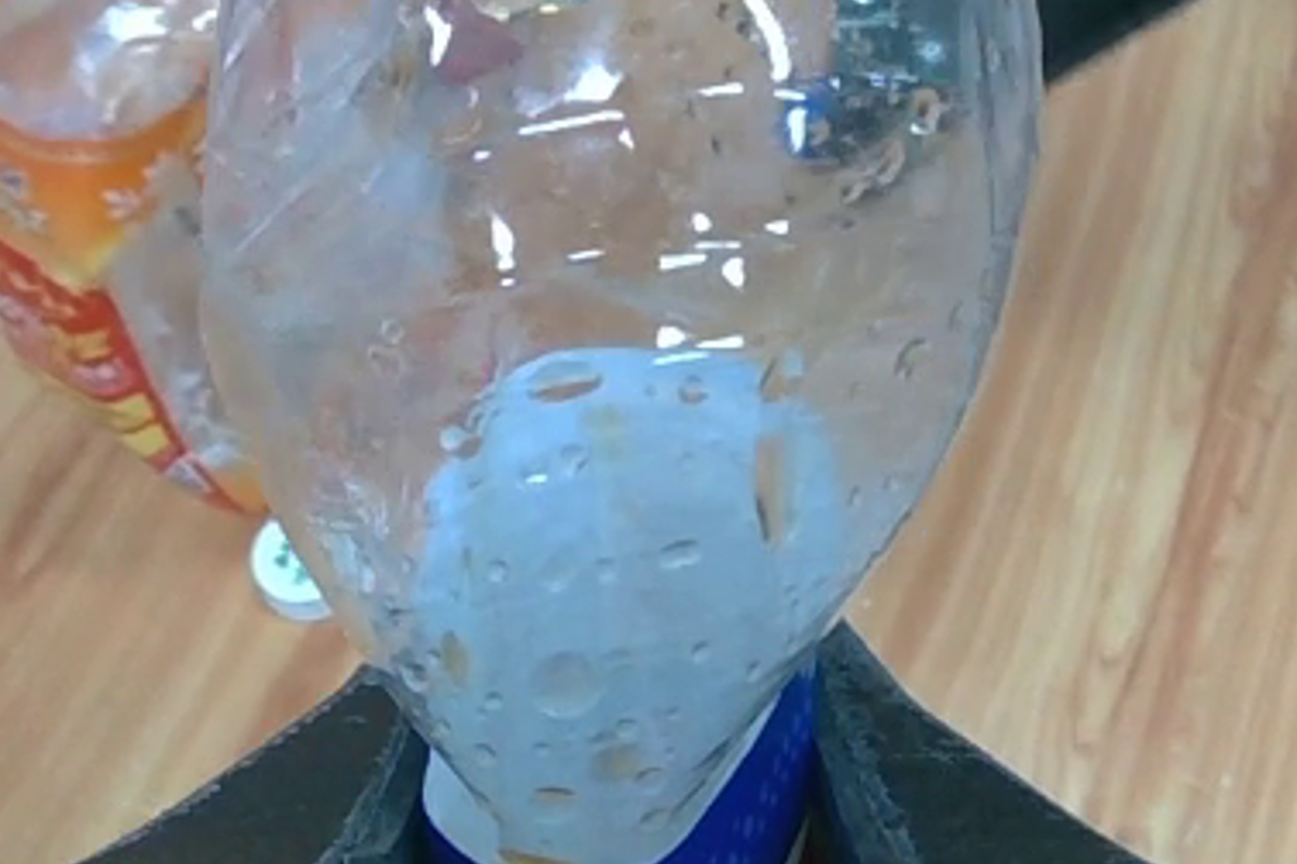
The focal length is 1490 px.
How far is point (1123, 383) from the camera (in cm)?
42.3
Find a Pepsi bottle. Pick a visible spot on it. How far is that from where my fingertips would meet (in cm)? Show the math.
Where the fingertips would meet: pixel (632, 604), depth ≈ 14.9 cm
Pepsi bottle: pixel (624, 211), depth ≈ 7.0 cm
Ahead = object depth - fingertip depth = 7.0 - 14.9 = -7.9 cm
Right of the fingertips ≈ 0.0 cm
Down from the fingertips ≈ -2.8 cm
Straight-line distance = √(ahead² + right² + down²) = √((-7.9)² + 0.0² + (-2.8)²) = 8.4 cm
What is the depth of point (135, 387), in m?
0.34
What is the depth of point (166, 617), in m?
0.40
